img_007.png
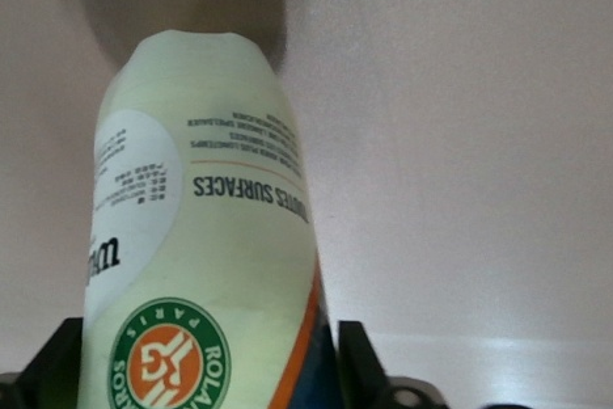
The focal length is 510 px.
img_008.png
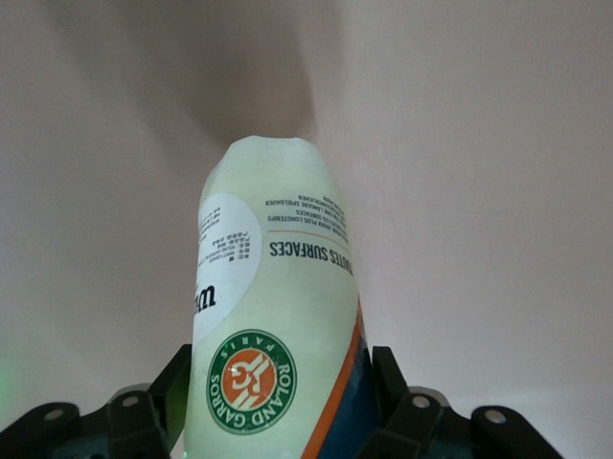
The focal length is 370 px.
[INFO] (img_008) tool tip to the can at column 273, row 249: 6.8 cm
